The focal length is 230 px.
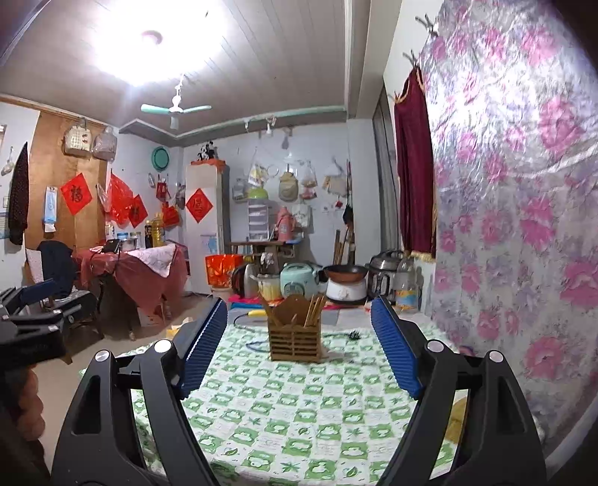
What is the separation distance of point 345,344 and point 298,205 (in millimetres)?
2271

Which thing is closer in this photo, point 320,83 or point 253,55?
point 253,55

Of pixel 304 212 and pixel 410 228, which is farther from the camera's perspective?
pixel 304 212

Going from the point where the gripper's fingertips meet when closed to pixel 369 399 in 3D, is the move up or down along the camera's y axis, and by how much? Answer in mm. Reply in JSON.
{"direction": "down", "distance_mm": 304}

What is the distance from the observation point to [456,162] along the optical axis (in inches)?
24.79

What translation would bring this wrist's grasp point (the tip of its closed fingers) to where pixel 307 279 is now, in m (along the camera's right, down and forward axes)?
(0.040, 0.183, 1.109)

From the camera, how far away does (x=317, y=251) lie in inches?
113.23

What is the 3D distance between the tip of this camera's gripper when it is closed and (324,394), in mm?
431

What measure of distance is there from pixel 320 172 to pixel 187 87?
6.054 feet

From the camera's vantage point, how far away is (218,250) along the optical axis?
274.3 centimetres

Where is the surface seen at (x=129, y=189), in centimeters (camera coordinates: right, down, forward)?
(-204.5, -60.1, 216.9)

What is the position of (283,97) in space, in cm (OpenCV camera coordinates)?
(-16.2, -147.6, 205.9)

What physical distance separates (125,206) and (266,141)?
2.020 m

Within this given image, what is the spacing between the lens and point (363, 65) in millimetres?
1379

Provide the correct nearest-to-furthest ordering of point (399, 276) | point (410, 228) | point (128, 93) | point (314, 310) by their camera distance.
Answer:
point (314, 310), point (399, 276), point (410, 228), point (128, 93)

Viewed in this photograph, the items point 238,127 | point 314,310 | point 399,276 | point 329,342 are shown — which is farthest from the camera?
point 238,127

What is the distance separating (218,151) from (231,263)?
1725mm

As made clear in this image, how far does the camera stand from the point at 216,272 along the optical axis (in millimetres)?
2349

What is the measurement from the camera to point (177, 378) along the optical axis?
0.062 metres

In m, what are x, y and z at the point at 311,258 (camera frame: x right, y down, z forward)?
(0.147, 0.241, 2.896)

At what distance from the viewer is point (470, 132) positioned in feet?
1.656

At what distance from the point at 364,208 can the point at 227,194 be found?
1.793 metres

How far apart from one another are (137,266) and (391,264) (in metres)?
1.838

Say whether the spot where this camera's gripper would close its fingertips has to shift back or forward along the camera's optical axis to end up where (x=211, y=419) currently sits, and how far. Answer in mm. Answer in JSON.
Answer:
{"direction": "forward", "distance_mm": 186}

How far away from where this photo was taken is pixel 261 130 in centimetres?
289.4

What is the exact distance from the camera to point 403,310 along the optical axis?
3.141 ft
